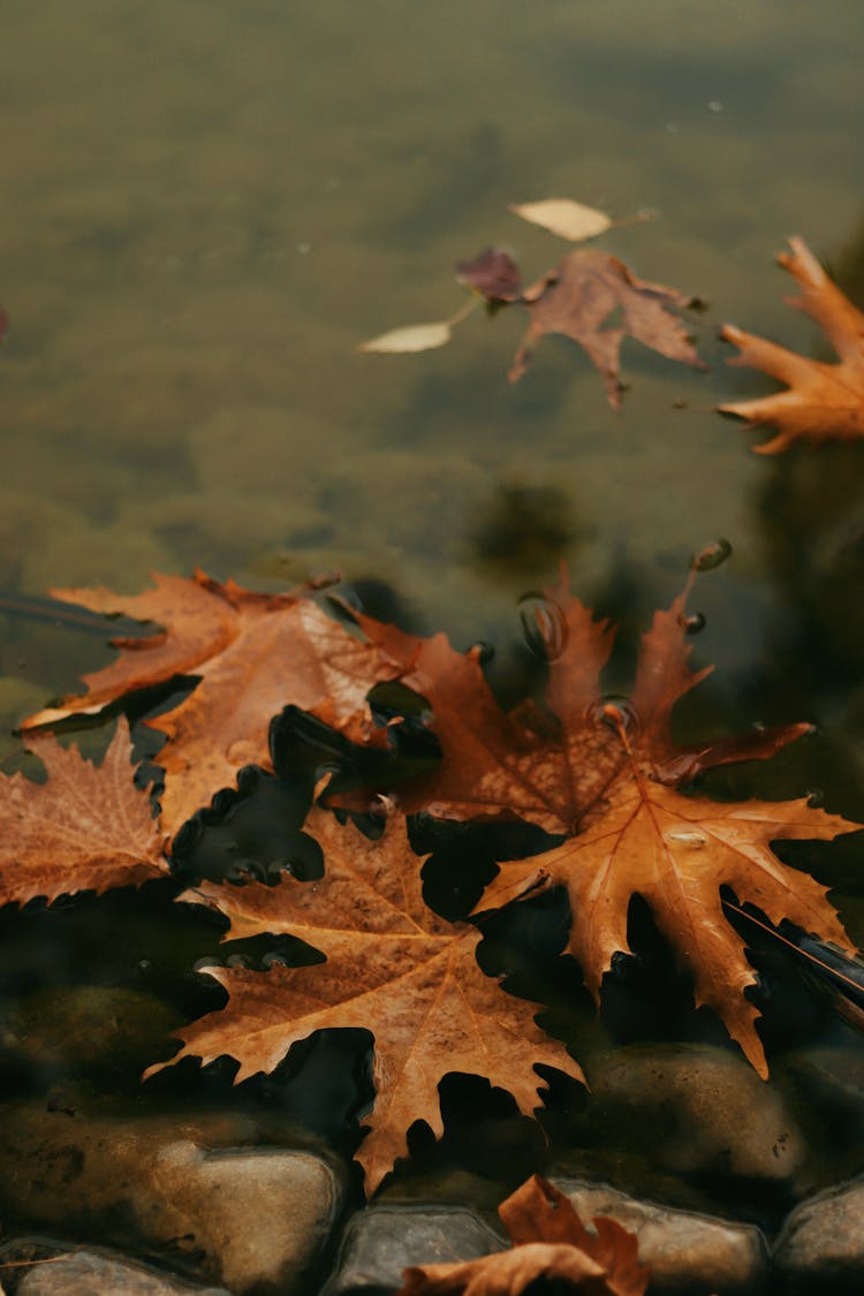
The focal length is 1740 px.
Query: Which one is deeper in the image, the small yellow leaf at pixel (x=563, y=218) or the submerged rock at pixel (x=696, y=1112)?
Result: the small yellow leaf
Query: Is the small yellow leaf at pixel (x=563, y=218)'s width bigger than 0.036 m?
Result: no
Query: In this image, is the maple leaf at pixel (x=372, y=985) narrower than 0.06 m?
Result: no
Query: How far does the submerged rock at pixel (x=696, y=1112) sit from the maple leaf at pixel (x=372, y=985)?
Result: 0.124 m
